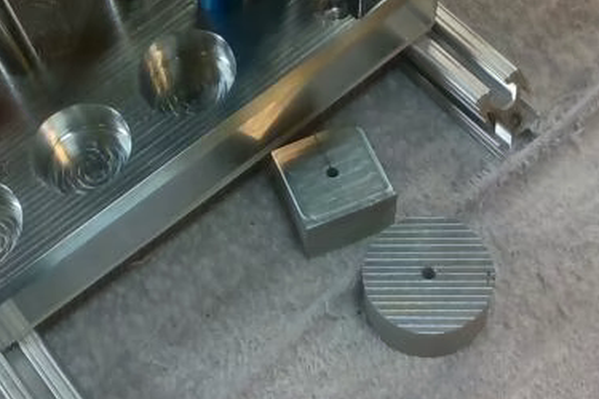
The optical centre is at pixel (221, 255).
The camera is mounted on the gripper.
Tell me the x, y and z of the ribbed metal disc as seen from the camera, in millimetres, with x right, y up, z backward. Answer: 79, -6, -372
